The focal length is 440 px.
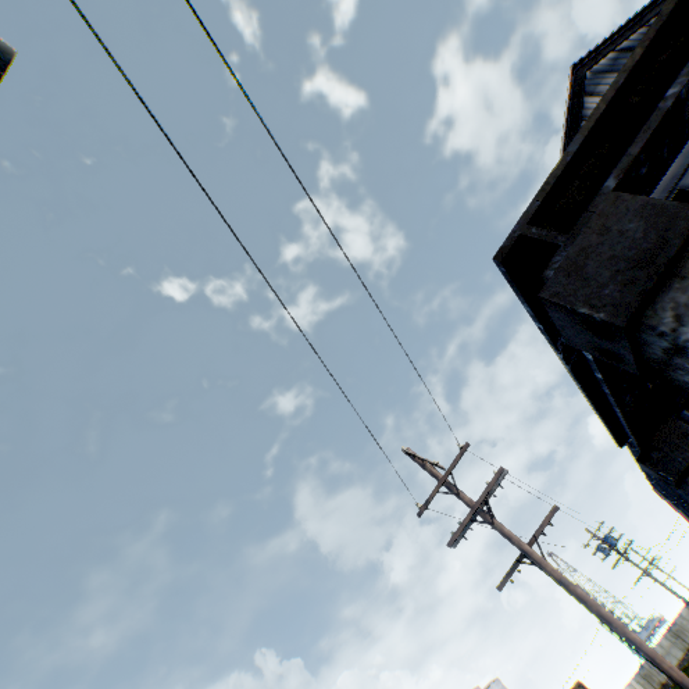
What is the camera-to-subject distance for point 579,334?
1234 millimetres

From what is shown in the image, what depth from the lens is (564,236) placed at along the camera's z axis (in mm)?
1197

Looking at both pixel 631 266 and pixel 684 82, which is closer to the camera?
pixel 631 266

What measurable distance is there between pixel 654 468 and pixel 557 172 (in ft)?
7.17

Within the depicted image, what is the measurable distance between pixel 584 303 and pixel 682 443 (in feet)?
7.07

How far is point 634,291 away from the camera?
103 centimetres

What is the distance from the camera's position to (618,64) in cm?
2064

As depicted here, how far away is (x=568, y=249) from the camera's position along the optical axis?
1176 mm

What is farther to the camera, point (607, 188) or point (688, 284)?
point (607, 188)

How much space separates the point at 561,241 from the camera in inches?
47.1

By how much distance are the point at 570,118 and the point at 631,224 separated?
2440 cm

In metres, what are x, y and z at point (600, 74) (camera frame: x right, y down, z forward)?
(11.97, -12.53, 21.04)

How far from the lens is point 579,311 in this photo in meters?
1.09

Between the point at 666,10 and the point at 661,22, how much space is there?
0.04 meters

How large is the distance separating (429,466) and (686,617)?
70.9m

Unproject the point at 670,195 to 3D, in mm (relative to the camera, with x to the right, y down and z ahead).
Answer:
(12239, -5556, 16674)

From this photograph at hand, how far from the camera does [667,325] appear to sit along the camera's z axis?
0.96 m

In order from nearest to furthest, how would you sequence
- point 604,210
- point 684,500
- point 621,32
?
point 604,210 → point 621,32 → point 684,500

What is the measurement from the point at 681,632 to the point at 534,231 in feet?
265

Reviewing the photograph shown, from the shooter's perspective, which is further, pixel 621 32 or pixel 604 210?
pixel 621 32

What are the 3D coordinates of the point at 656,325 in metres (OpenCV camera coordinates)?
(0.70, -0.04, 0.98)

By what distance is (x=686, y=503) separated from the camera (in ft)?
109

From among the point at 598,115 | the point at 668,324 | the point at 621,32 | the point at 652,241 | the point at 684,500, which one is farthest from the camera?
the point at 684,500
